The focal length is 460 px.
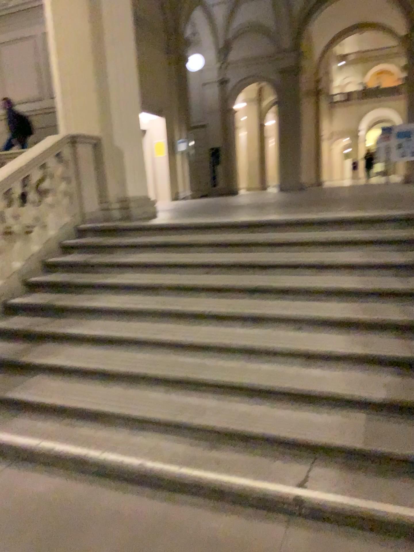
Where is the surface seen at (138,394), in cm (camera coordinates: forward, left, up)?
(303, 45, -83)

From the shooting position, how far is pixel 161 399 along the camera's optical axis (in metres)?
2.97

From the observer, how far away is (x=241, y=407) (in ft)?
9.13

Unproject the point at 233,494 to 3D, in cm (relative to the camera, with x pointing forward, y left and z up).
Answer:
(244, -14, -119)

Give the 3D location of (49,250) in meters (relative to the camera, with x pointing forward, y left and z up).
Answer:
(4.93, 1.69, 0.21)

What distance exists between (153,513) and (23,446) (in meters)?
1.06

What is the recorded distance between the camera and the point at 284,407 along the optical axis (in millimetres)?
2730

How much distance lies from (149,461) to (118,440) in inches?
11.9

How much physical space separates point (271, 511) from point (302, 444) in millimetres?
402

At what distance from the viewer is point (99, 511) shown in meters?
2.43

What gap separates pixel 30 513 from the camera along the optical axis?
8.00 feet

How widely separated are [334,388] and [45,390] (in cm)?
199

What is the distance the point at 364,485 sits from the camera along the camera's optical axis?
2.28 metres

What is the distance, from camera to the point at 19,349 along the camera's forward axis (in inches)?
141

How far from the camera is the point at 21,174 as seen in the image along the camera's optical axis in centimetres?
455

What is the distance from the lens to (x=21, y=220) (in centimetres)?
459

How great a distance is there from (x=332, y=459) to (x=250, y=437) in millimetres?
493
